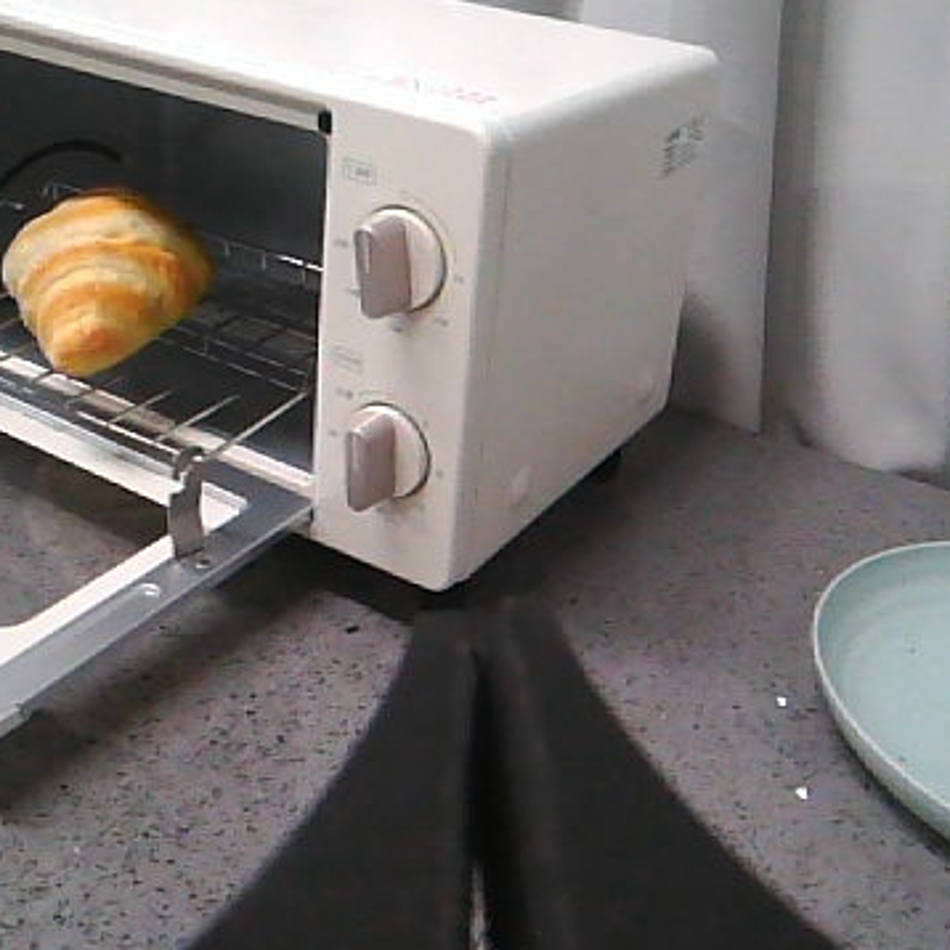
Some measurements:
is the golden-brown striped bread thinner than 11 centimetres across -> yes
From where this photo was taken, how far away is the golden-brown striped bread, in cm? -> 52.2 centimetres
